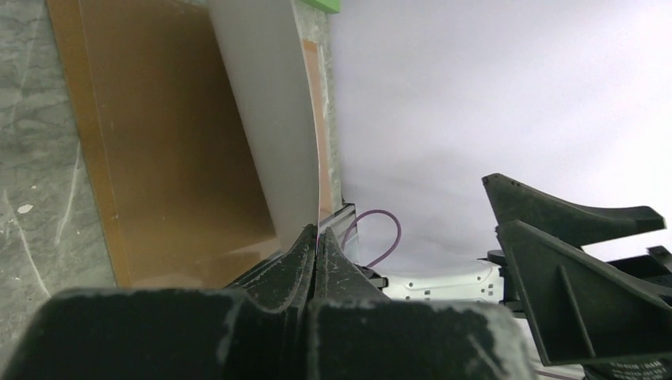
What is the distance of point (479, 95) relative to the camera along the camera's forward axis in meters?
0.612

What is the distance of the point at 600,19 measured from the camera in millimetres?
521

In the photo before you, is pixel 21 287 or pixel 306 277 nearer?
pixel 306 277

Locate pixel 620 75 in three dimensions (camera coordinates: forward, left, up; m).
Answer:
(0.526, -0.445, 0.182)

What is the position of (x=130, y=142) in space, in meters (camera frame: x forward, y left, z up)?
(0.293, 0.177, 0.043)

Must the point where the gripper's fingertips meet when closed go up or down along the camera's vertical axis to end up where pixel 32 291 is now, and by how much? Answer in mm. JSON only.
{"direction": "down", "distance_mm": 52}

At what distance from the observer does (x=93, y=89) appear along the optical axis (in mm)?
264

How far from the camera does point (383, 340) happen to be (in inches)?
1.22

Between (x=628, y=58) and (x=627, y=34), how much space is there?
1.37 inches

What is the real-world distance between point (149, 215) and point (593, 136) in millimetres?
655

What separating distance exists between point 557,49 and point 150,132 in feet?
1.997

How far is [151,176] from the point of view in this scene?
0.312 m

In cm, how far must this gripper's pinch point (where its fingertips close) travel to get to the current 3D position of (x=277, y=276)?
6.2

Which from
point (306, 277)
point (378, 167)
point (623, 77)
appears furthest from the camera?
point (378, 167)

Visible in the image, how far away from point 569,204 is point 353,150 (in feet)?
1.686

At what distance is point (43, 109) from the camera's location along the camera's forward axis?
9.34 inches

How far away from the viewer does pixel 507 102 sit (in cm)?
59.6

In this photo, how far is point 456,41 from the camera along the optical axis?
607 millimetres

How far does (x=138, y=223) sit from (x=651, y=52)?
718 mm

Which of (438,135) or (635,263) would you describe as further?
(438,135)

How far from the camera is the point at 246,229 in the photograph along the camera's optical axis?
0.435m

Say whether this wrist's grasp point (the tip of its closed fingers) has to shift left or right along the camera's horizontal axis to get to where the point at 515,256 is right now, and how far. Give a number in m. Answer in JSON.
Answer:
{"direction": "right", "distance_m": 0.103}

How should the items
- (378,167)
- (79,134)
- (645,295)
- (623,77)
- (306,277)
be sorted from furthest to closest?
(378,167)
(623,77)
(79,134)
(645,295)
(306,277)

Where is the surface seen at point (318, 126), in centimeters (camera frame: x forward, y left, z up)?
(60.7, 3.0, 11.7)

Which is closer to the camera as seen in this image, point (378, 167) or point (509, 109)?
point (509, 109)

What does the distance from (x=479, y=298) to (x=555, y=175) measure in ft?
0.912

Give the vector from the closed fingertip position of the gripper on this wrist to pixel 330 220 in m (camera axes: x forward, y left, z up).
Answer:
(0.501, 0.004, -0.036)
